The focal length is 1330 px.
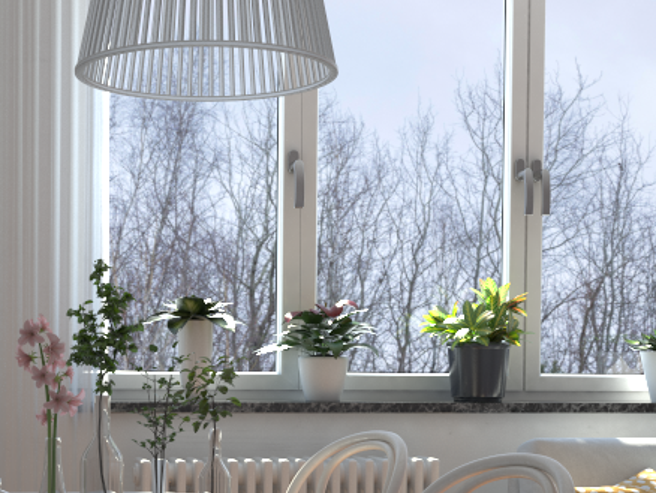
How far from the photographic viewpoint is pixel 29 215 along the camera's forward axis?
3666 mm

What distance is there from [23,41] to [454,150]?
1.47 meters

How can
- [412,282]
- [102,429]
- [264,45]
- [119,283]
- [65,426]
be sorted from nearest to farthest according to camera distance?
[264,45]
[102,429]
[65,426]
[119,283]
[412,282]

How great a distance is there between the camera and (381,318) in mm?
4307

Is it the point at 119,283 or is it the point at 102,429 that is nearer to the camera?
the point at 102,429

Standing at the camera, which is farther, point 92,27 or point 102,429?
point 102,429

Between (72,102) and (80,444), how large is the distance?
963 mm

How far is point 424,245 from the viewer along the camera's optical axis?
437 centimetres

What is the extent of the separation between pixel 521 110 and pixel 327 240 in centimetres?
77

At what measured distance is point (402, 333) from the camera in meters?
4.32

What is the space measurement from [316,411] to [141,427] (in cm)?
52

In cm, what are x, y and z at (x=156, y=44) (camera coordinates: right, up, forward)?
(-17, 20, 137)

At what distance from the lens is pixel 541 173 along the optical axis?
4397mm

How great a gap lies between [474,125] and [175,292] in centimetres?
113

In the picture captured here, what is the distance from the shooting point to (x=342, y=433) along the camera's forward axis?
397 cm

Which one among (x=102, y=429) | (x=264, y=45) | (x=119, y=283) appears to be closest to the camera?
(x=264, y=45)

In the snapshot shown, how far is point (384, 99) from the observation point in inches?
172

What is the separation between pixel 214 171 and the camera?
13.7ft

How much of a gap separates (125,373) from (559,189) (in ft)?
5.14

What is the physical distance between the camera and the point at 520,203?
14.6 feet

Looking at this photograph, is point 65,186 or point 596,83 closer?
point 65,186

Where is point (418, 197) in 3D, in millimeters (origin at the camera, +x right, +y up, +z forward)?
(285, 154, 4379)

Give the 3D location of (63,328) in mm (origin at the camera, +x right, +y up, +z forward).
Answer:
(-736, -226, 3660)
